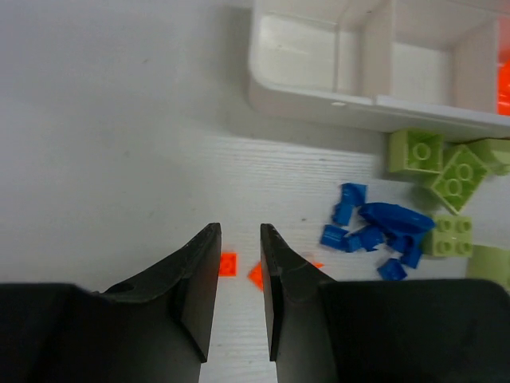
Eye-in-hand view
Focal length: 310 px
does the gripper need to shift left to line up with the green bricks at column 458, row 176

No

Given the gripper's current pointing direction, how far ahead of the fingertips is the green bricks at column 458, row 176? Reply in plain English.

3.1 inches along the approach axis.

